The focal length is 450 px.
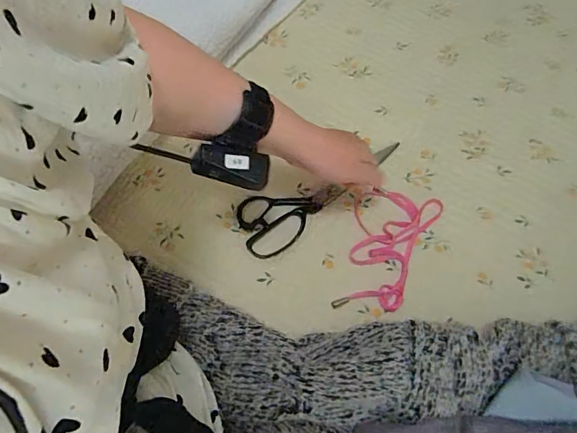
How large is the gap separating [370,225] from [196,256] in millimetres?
211

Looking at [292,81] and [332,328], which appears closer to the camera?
[332,328]

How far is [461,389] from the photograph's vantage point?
426mm

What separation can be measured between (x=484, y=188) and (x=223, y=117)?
356 millimetres

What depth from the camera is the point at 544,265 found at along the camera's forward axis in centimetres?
52.7

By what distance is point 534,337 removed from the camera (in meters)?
0.450

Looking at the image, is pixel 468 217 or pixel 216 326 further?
pixel 468 217

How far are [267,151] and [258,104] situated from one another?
45mm

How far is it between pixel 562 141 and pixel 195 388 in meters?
0.560

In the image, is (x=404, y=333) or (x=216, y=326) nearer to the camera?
(x=404, y=333)

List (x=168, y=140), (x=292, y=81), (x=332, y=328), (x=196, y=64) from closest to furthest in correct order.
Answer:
(x=196, y=64) < (x=332, y=328) < (x=168, y=140) < (x=292, y=81)

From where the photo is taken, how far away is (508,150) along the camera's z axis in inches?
23.44

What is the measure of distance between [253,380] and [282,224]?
19.2 cm

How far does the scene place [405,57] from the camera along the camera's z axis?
66.8cm

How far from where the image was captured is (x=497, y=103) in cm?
62.7

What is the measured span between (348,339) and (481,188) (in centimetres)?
28.3

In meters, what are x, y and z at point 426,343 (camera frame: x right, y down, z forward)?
(0.126, 0.116, 0.411)

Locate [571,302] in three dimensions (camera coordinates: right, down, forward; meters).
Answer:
(0.314, 0.096, 0.502)

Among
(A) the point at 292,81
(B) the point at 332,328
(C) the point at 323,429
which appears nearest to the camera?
(C) the point at 323,429

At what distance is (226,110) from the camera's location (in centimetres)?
39.8

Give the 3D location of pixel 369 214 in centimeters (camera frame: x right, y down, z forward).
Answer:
(9.9, -0.3, 55.0)

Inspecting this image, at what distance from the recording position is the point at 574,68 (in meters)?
0.657

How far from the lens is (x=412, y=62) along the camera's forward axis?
664mm
